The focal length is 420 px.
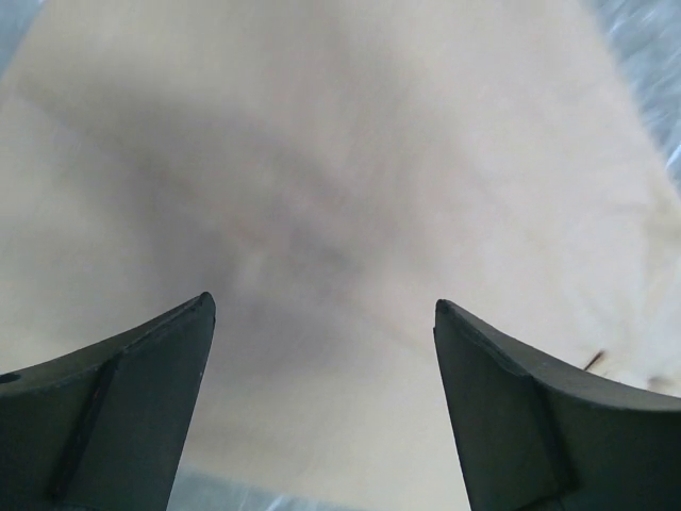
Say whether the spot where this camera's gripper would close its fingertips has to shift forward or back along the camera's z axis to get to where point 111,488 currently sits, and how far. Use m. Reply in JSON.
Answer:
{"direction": "back", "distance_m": 0.065}

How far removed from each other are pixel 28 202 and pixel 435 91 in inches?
7.41

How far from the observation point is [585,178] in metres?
0.29

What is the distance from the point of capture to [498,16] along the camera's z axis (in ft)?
0.71

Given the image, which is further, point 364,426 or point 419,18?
point 364,426

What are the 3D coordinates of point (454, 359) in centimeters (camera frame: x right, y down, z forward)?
(3.4, 3.0, 12.2)

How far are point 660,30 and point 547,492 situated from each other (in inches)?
12.81

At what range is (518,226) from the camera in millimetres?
273

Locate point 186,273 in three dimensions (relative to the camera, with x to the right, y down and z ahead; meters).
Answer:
(-0.069, 0.007, 0.188)

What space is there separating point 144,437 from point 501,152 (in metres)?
0.23

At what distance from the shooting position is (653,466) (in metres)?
0.05

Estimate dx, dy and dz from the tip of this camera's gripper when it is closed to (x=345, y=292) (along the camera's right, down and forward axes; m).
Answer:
(0.009, 0.001, 0.080)

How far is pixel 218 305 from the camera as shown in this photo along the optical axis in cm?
20.0

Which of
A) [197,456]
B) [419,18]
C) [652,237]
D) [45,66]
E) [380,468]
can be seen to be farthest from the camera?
[652,237]

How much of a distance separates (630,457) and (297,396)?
203mm

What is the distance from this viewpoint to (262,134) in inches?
7.20

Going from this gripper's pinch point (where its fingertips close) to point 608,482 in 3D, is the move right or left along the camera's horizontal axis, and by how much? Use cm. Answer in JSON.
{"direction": "right", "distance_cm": 4.3}

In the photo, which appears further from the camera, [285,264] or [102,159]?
[285,264]

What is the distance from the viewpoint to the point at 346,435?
266 millimetres

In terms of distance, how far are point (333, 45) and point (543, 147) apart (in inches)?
6.00

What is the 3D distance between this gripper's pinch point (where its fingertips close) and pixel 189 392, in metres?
0.05

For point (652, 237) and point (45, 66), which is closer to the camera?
point (45, 66)

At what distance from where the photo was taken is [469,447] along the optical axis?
109mm

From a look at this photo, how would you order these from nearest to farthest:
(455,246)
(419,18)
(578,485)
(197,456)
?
(578,485) < (419,18) < (197,456) < (455,246)

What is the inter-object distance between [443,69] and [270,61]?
91 mm

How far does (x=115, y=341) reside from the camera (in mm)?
100

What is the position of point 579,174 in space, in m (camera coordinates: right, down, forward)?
(0.164, -0.057, 0.282)
